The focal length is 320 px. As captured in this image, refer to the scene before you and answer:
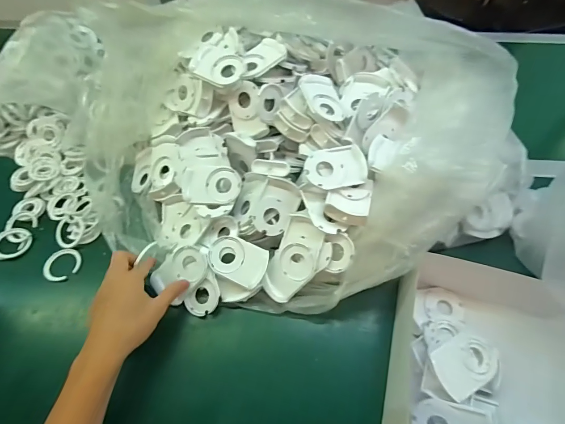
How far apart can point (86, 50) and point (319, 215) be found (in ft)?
1.935

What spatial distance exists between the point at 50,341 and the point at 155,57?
0.470 meters

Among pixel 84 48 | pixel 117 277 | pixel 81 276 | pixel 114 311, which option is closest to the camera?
pixel 114 311

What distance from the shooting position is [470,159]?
1.383 feet

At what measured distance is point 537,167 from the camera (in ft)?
1.730

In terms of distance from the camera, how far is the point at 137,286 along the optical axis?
0.400 metres

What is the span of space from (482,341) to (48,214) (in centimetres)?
67.4

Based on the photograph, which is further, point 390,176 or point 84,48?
point 84,48

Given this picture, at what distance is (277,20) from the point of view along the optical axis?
19.26 inches

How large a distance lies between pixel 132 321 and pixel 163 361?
9.2cm

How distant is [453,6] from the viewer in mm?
1682

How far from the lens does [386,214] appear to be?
1.317 feet

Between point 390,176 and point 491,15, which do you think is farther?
point 491,15

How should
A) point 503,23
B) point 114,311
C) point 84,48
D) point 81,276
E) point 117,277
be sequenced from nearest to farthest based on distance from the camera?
1. point 114,311
2. point 117,277
3. point 81,276
4. point 84,48
5. point 503,23

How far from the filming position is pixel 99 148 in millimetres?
524

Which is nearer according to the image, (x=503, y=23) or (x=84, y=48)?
(x=84, y=48)

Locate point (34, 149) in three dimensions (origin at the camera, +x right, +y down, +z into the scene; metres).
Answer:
(-0.466, -0.118, 0.603)

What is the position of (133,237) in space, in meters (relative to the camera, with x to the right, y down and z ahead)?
(-0.237, 0.040, 0.512)

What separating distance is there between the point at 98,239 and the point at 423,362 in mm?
503

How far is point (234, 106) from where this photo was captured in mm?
499

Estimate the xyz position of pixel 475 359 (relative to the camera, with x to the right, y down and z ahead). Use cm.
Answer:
(23.5, 18.0, 39.1)

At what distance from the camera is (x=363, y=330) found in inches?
17.39

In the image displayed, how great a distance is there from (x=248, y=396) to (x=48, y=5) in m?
1.749
